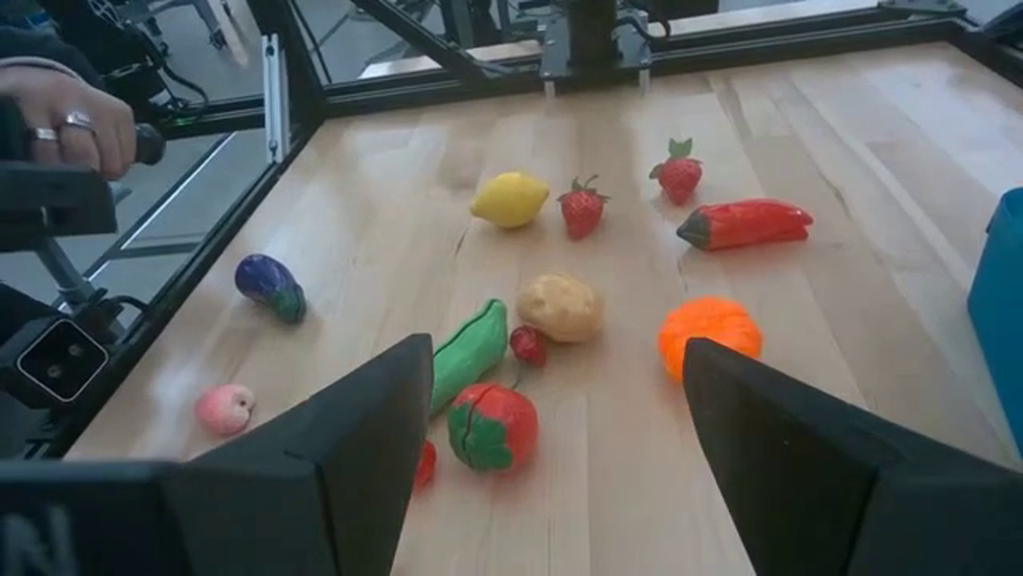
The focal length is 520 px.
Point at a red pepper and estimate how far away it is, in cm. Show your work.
Location: (758, 221)
Opposite edges: (676, 231), (810, 215)
Size in the image = sqrt((810 - 676)^2 + (231 - 215)^2) = 135 px
True size ≈ 8.9 cm
Distance = focal length * true size / size in the image = 520 * 8.9 / 135 = 34.3 cm
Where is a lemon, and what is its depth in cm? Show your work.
Location: (509, 199)
Opposite edges: (483, 187), (537, 211)
Size in the image = sqrt((537 - 483)^2 + (211 - 187)^2) = 59 px
True size ≈ 4.7 cm
Distance = focal length * true size / size in the image = 520 * 4.7 / 59 = 41.4 cm
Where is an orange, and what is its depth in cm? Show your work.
Location: (712, 317)
Opposite edges: (661, 351), (751, 319)
Size in the image = sqrt((751 - 661)^2 + (351 - 319)^2) = 96 px
True size ≈ 4.9 cm
Distance = focal length * true size / size in the image = 520 * 4.9 / 96 = 26.5 cm
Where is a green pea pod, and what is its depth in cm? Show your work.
Location: (470, 352)
Opposite edges: (449, 339), (482, 374)
Size in the image = sqrt((482 - 449)^2 + (374 - 339)^2) = 48 px
True size ≈ 2.8 cm
Distance = focal length * true size / size in the image = 520 * 2.8 / 48 = 30.3 cm
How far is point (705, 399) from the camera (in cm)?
9.6
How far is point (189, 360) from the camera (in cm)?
37.5
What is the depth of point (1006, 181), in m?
0.365
